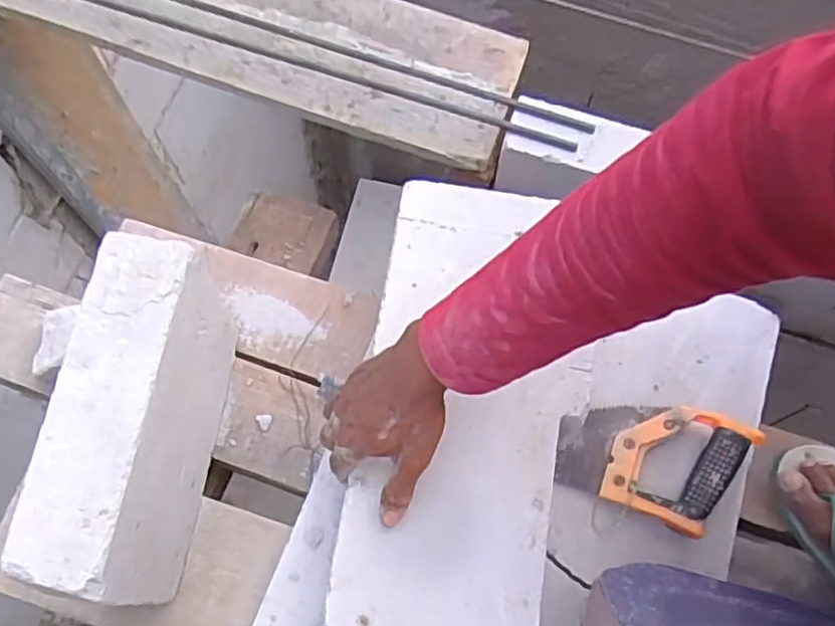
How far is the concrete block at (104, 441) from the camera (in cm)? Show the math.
Endpoints: (180, 239), (80, 599)
Real size ~ 33.8 cm
Size in pixels = sqrt((180 - 80)**2 + (599 - 239)**2) = 374 px
Focal length ~ 670 px
Distance = focal length * real size / size in pixels = 670 * 33.8 / 374 = 60.6 cm
